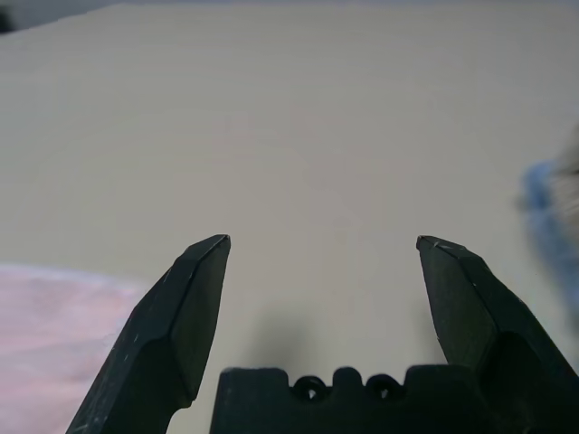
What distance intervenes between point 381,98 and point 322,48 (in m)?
0.21

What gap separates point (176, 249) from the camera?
21.2 centimetres

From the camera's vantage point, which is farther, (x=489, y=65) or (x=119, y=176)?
(x=489, y=65)

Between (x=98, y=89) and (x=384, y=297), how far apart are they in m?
0.46

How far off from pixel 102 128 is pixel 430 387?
1.263ft

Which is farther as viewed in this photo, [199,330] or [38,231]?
[38,231]

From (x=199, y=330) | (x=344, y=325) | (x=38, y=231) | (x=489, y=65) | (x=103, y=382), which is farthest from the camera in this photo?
(x=489, y=65)

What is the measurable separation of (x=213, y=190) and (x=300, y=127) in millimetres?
115

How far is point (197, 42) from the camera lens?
0.63 metres

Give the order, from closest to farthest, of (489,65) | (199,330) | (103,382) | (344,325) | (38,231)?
(103,382) → (199,330) → (344,325) → (38,231) → (489,65)

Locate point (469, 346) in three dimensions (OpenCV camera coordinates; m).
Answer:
(0.045, 0.032, 0.088)

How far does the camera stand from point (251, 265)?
19.8 cm

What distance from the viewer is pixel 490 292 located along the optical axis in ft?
0.28

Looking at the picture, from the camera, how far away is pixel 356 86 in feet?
1.32

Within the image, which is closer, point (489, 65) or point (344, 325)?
point (344, 325)

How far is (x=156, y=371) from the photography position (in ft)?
0.25

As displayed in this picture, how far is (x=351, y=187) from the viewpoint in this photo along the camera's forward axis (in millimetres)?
250

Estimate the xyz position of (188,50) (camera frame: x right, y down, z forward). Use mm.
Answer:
(-165, -275, 589)

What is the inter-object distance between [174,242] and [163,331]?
14.7 centimetres

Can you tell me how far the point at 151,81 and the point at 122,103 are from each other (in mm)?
73

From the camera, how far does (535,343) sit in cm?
7.3

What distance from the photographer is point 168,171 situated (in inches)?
11.16

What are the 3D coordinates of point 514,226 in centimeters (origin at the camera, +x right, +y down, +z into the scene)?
(13.2, 0.6, 20.9)
